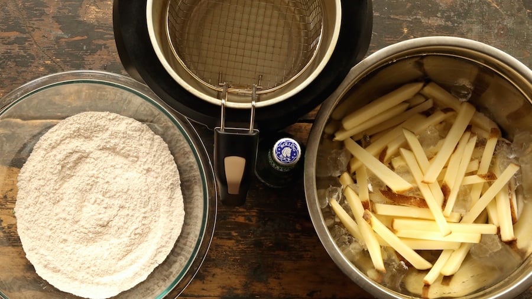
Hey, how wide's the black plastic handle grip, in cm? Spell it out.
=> four centimetres
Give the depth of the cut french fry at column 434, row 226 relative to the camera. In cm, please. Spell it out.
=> seventy-five centimetres
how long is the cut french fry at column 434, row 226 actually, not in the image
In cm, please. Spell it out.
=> thirteen centimetres
